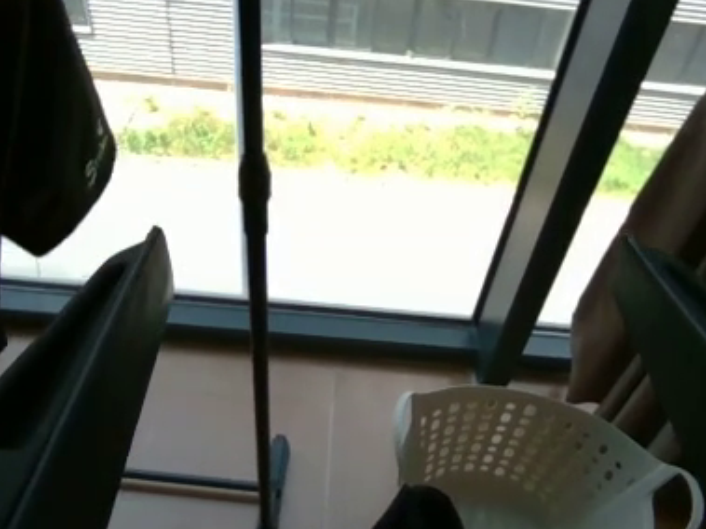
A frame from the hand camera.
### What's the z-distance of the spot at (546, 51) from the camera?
1.13 meters.

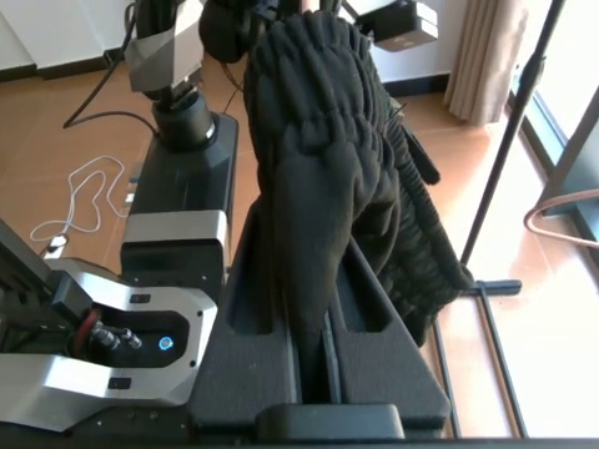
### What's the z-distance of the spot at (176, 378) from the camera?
0.43 meters.

